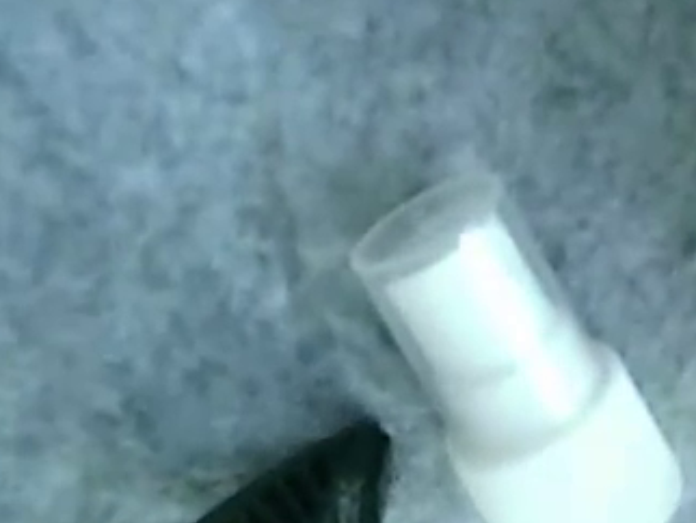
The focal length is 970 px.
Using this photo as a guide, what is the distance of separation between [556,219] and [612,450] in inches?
1.09

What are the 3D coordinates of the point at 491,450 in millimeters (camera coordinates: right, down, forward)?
(14, 19, 96)

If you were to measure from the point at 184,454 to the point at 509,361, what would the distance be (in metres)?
0.038

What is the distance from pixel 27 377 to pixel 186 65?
0.116 ft

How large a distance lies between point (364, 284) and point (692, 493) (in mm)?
53

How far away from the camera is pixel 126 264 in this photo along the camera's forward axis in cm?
10.1

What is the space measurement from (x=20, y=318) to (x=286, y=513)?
33mm

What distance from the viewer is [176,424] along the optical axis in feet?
0.351

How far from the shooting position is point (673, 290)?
113 millimetres

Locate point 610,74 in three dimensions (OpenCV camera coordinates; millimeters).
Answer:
(29, -21, 104)

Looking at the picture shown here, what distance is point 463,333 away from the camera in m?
0.092

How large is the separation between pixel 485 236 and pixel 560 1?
0.029 m

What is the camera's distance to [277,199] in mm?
102

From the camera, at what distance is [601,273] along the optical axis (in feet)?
0.364

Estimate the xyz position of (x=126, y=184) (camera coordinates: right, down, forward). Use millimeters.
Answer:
(-22, -8, 99)

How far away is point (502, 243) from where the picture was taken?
3.65 inches

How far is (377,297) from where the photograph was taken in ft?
0.320

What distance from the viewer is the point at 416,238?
0.316 ft
